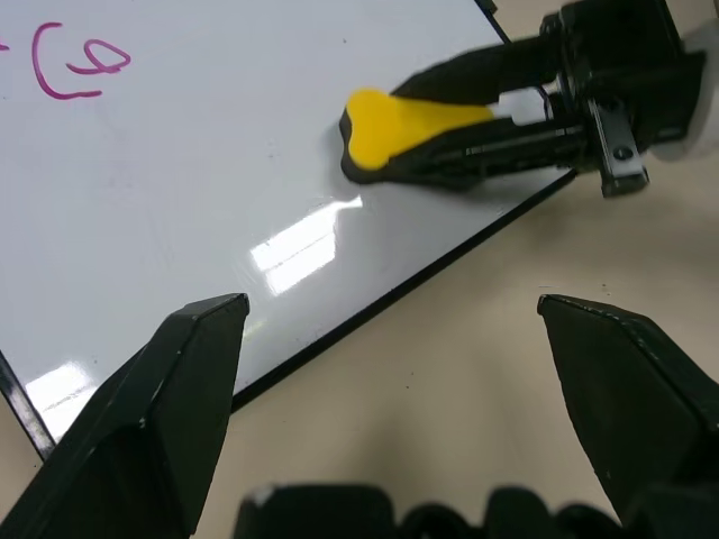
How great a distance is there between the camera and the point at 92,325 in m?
0.148

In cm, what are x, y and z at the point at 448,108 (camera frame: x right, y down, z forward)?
(3.8, -7.0, 19.1)

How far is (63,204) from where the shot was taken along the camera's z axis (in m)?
0.158

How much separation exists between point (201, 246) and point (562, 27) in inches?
6.43

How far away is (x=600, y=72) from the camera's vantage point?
155mm

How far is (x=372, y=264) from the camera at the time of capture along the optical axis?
7.57 inches

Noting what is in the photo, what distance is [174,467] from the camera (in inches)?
2.50

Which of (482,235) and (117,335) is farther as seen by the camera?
(482,235)

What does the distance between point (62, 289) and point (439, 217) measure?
15.4 cm

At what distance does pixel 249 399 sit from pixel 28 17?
0.176 meters

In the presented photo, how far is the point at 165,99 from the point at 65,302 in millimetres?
94

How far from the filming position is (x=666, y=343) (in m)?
0.071

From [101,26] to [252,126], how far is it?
0.075m

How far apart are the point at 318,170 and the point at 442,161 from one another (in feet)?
0.180

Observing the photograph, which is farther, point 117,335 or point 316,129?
point 316,129

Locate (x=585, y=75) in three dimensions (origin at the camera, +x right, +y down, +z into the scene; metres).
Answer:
(0.081, -0.070, 0.157)

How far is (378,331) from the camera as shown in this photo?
20.1 cm

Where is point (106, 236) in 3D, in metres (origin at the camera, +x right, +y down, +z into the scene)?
(-0.091, -0.013, 0.160)

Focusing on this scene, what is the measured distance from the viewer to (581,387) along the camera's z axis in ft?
0.286

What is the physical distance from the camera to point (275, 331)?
0.170 meters
